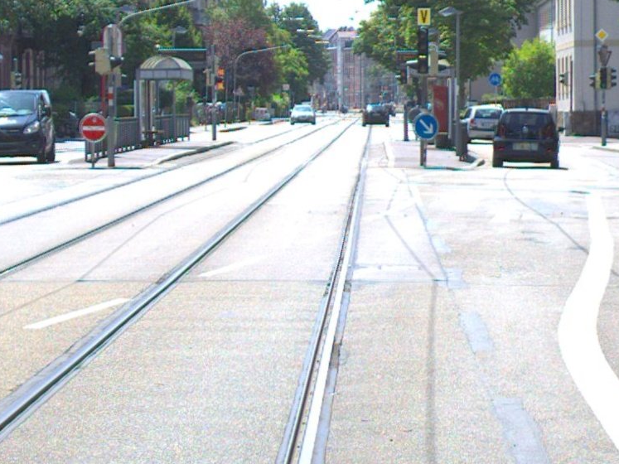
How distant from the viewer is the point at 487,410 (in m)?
14.0

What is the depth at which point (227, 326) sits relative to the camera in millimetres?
18988

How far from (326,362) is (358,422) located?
318 cm

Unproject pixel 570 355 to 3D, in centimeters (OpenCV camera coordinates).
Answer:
(158, 74, 1717)

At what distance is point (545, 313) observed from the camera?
20.2m

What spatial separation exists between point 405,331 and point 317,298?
3.08 m

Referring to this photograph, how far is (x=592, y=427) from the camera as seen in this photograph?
13.2 m

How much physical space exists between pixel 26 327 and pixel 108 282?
490 centimetres

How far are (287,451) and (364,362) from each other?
4443 millimetres

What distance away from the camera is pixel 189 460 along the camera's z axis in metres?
12.0

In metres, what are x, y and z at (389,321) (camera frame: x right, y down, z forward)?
(0.55, 0.61, 19.70)

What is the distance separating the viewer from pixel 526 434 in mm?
12840

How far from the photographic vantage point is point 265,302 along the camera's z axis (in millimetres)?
21143

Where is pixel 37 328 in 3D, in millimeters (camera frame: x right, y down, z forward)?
(-1797, 632, 18845)

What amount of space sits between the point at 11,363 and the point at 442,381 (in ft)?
8.31

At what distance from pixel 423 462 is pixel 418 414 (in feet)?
6.21

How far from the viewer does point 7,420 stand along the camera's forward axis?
43.9ft

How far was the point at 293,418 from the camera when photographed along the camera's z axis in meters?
13.6
